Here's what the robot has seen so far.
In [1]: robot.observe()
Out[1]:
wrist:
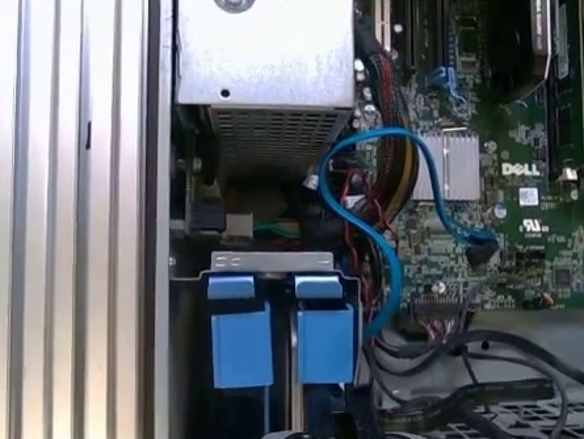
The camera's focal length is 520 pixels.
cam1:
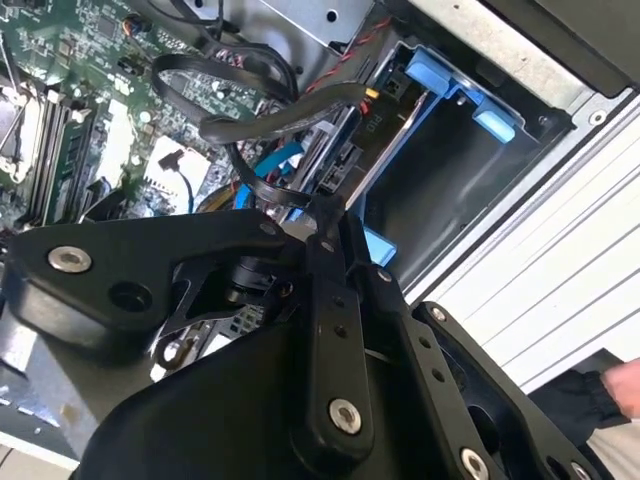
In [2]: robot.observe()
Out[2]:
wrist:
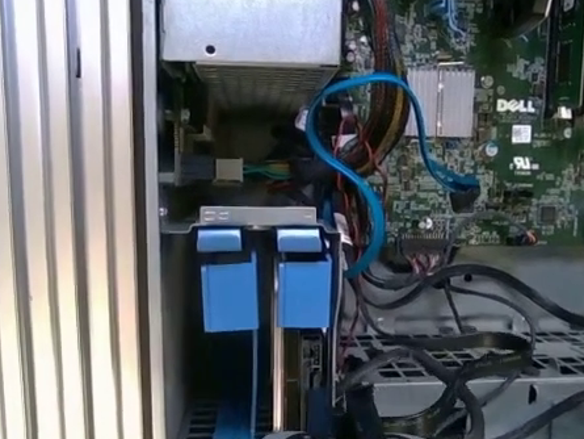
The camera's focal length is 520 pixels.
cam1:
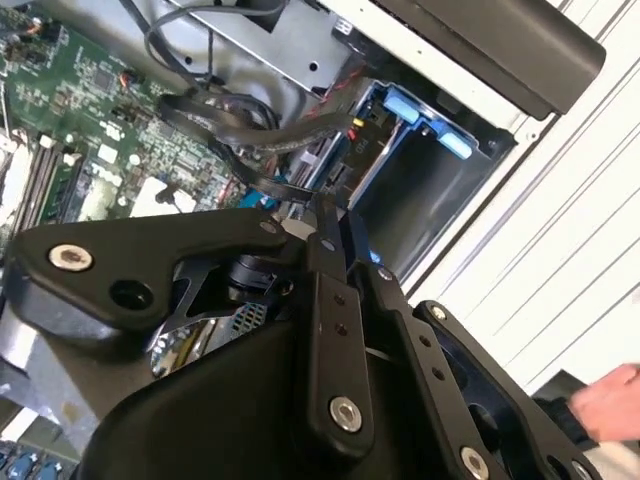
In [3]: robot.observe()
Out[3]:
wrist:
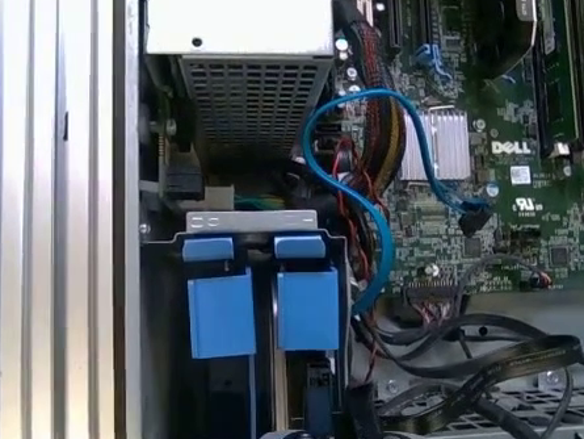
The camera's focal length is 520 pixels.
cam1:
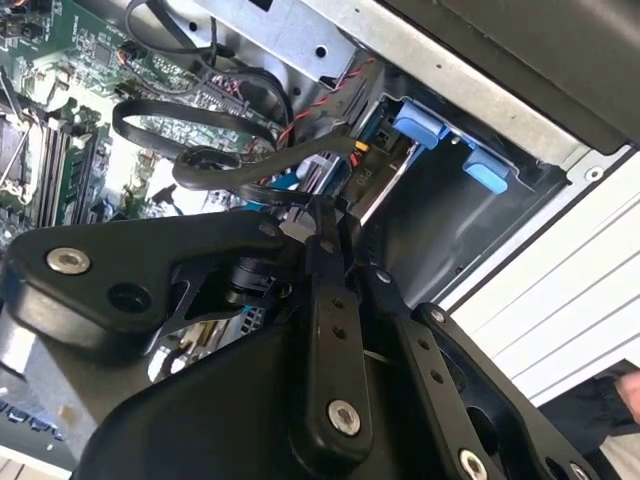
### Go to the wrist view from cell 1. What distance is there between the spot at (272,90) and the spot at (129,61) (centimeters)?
20.1

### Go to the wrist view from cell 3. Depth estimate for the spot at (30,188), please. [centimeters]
31.5

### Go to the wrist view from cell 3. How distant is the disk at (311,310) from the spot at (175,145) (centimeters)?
8.5

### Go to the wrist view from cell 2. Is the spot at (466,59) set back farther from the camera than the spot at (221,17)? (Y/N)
Y

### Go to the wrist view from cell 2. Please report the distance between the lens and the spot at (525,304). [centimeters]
35.9

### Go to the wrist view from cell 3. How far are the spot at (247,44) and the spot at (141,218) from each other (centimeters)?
6.7

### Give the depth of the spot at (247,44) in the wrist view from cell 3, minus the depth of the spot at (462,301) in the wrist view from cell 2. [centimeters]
-18.3

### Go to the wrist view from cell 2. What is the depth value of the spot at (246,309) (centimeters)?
19.7

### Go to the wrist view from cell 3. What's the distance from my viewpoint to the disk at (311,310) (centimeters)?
17.1

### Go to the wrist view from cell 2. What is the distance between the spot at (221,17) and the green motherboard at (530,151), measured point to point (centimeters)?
24.5

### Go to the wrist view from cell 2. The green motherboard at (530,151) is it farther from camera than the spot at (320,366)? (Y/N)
Y

